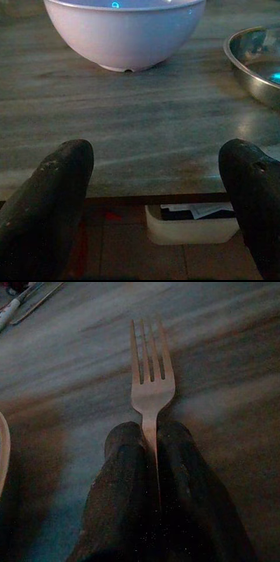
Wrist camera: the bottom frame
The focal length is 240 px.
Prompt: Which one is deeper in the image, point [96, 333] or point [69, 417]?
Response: Point [96, 333]

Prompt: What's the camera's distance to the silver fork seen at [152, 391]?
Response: 0.13 metres

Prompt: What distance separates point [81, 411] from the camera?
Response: 0.14 metres

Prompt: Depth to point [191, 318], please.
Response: 0.15 metres

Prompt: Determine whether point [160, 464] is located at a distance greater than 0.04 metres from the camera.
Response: Yes

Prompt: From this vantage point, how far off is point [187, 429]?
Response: 0.10 metres

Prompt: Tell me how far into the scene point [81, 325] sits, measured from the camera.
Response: 0.22 metres

